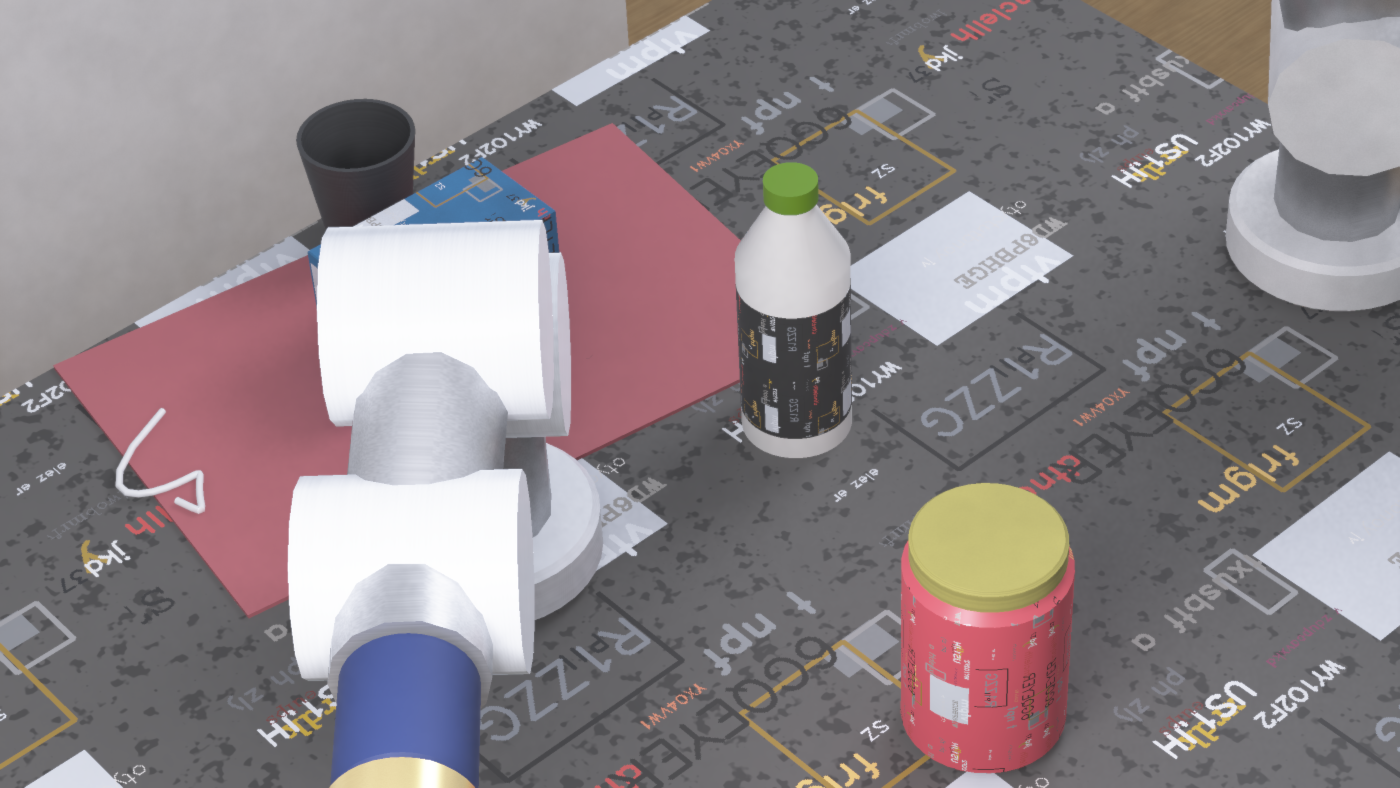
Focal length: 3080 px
the point at x=1263, y=86 range from camera - 10.6ft
camera-nearest of the jar at x=986, y=627 and the cup at x=357, y=159 - The jar
depth at the bottle at x=794, y=321 - 5.5ft
the point at x=1369, y=261 distance to camera - 5.9ft
